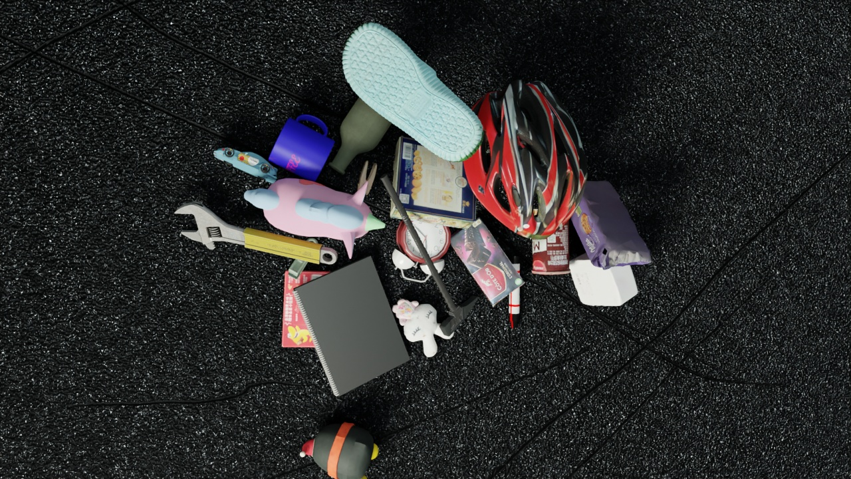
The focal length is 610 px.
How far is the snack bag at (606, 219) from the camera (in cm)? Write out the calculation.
Opposite edges: (587, 181), (632, 264)
Real size ~ 17.2 cm
Apparent size = sqrt((632 - 587)**2 + (264 - 181)**2) = 94 px
Distance = focal length * real size / apparent size = 610 * 17.2 / 94 = 111.6 cm
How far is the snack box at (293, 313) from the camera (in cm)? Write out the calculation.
Opposite edges: (306, 270), (303, 347)
Real size ~ 13.5 cm
Apparent size = sqrt((306 - 303)**2 + (347 - 270)**2) = 77 px
Distance = focal length * real size / apparent size = 610 * 13.5 / 77 = 106.9 cm
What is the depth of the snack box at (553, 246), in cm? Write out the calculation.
Opposite edges: (566, 222), (566, 273)
Real size ~ 9.5 cm
Apparent size = 273 - 222 = 51 px
Distance = focal length * real size / apparent size = 610 * 9.5 / 51 = 113.6 cm
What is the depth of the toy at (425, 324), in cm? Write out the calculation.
Opposite edges: (400, 299), (432, 356)
Real size ~ 12.1 cm
Apparent size = sqrt((432 - 400)**2 + (356 - 299)**2) = 65 px
Distance = focal length * real size / apparent size = 610 * 12.1 / 65 = 113.6 cm
